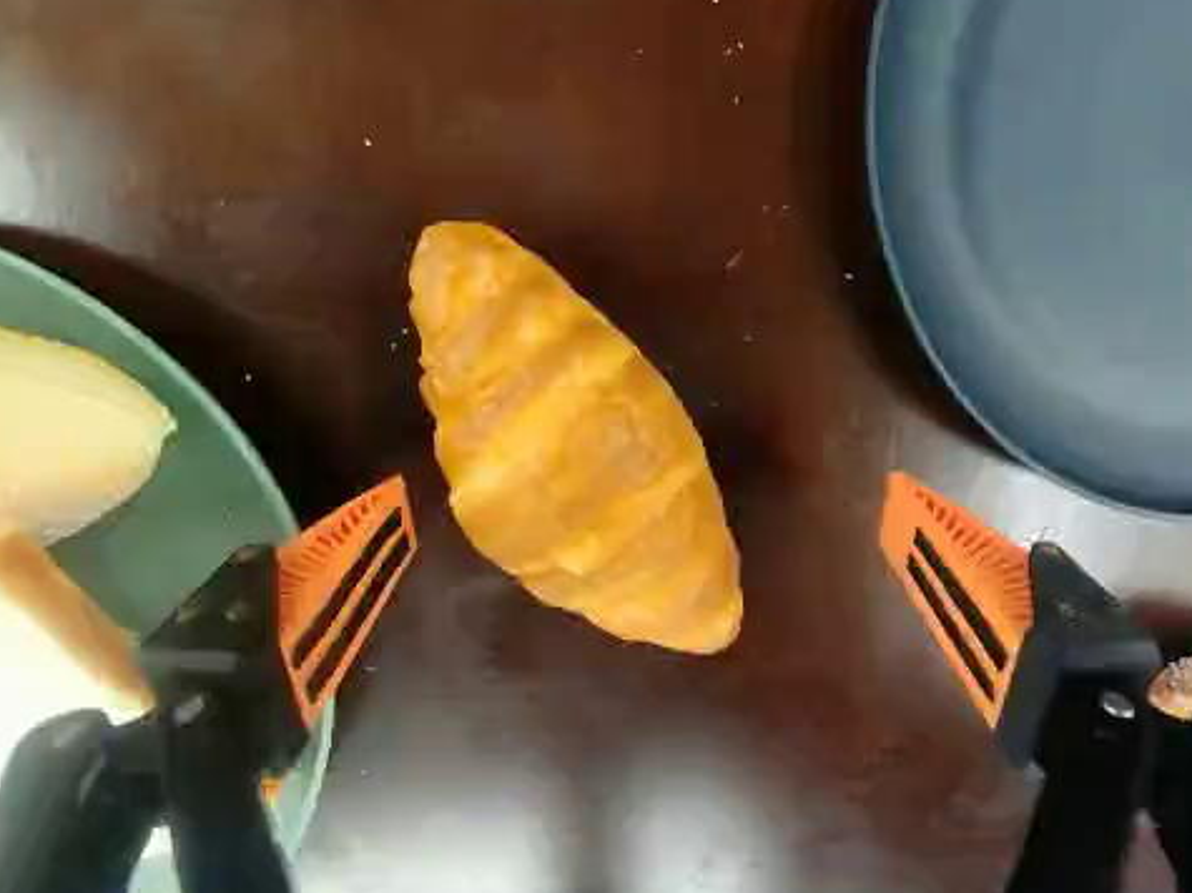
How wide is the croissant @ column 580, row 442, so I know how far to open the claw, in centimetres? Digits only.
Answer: 6.4
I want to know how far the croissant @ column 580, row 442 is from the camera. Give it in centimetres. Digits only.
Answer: 14.4
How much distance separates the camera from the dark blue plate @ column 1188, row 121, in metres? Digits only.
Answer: 0.188
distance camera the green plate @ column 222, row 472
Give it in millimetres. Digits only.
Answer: 165
